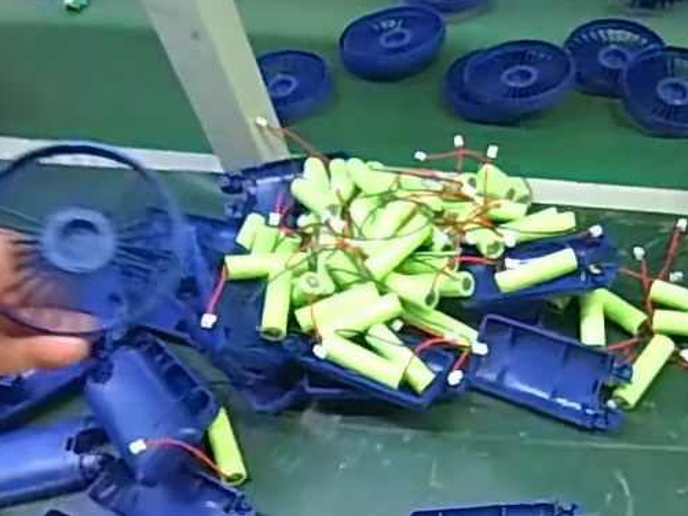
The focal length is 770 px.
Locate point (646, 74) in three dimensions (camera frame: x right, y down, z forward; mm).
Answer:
(240, -145, 592)

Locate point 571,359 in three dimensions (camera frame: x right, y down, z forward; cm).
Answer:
(13.3, 5.9, 42.8)

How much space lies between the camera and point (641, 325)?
1.451 ft

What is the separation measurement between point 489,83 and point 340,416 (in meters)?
0.31

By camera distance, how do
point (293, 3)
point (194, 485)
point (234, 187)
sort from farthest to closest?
point (293, 3), point (234, 187), point (194, 485)

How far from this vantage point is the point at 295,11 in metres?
0.95

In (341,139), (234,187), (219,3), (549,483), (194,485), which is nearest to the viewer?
(549,483)

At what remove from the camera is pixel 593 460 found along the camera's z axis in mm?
404

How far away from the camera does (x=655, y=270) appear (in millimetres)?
474

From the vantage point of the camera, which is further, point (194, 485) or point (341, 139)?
point (341, 139)

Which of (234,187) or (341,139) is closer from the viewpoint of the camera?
(234,187)

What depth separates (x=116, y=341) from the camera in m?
0.50

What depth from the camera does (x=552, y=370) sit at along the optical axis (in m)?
0.43

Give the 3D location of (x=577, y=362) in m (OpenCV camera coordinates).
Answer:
(0.136, 0.061, 0.426)

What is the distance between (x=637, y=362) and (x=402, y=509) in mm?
161

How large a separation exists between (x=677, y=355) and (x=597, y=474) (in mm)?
92

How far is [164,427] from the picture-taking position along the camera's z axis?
0.44 m

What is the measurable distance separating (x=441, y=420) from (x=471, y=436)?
2.2cm

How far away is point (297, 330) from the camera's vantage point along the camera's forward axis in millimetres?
457

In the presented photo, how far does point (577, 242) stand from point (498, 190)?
3.28 inches

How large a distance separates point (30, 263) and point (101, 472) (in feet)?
0.49

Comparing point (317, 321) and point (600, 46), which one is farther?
point (600, 46)

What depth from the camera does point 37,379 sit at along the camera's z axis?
1.663 feet
